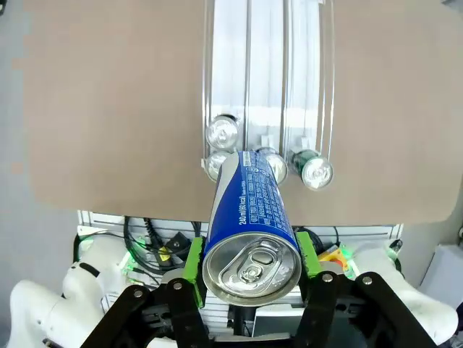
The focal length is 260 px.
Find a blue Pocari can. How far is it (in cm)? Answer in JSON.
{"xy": [251, 264], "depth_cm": 12.1}
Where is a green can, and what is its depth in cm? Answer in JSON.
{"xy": [312, 167], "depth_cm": 38.9}
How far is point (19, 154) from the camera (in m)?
1.472
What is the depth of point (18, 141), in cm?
145.0
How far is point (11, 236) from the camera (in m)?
1.676
